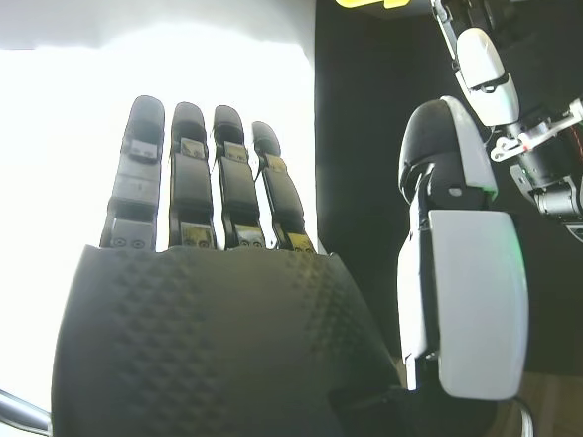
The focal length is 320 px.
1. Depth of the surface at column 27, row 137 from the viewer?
about 32.1 cm
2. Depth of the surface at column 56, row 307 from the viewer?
about 35.1 cm
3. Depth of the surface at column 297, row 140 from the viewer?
about 52.8 cm
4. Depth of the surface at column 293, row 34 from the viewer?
about 50.9 cm
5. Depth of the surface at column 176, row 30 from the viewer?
about 39.5 cm
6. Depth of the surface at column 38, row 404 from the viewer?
about 34.6 cm
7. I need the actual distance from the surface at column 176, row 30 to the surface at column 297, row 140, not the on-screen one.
about 23.0 cm
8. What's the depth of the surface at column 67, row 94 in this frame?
about 33.6 cm
